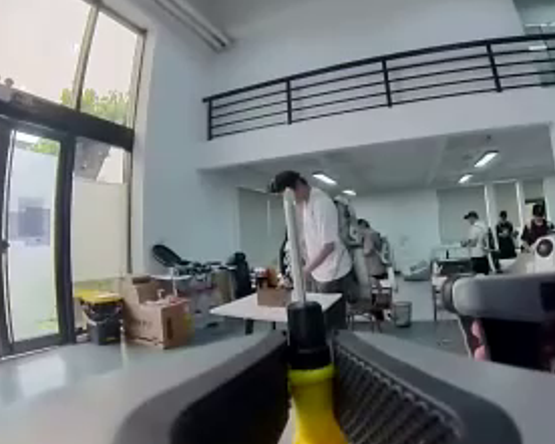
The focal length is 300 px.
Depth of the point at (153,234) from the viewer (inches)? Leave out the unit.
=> 160.7
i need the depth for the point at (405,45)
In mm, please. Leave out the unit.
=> 3620
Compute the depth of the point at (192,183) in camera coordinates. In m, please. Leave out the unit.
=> 4.798
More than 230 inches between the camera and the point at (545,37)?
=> No
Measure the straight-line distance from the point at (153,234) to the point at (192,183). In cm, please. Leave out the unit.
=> 111.1
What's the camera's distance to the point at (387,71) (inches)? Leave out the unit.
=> 145.1
